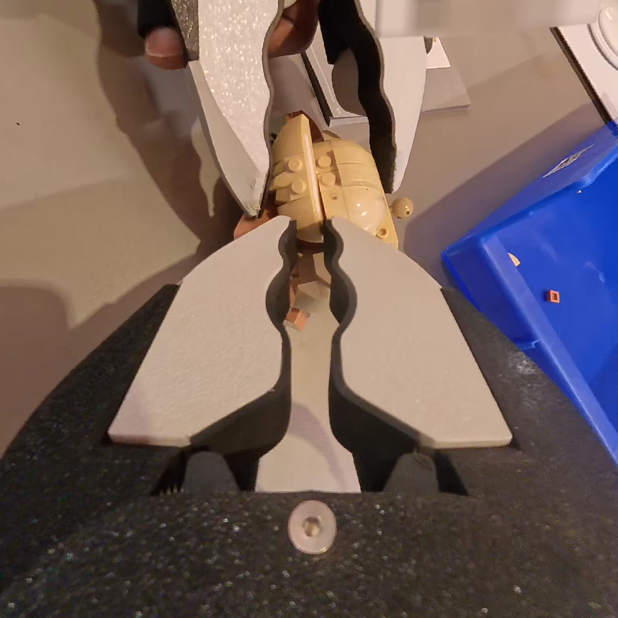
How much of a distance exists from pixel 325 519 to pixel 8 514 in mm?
42

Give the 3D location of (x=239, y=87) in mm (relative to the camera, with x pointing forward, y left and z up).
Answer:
(123, 23, 73)

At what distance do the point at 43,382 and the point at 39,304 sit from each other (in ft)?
0.102

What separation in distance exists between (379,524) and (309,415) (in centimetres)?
15.7

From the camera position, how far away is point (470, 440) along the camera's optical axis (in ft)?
0.222

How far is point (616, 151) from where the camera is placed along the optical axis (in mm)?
171

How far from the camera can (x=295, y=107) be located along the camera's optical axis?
0.224m

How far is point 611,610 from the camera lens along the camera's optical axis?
51 millimetres

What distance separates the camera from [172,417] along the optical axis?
0.070 metres

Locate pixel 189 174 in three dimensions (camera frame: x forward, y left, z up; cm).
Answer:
(19.6, 6.1, 6.9)

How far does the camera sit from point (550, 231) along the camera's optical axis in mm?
296

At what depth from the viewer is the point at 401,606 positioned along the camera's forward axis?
4.9 centimetres

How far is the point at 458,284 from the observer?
25.4 centimetres

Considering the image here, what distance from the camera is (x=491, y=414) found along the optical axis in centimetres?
7.1

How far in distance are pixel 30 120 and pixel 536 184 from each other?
0.286 metres

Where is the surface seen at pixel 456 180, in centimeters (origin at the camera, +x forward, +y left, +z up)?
(26.9, -10.3, 9.1)
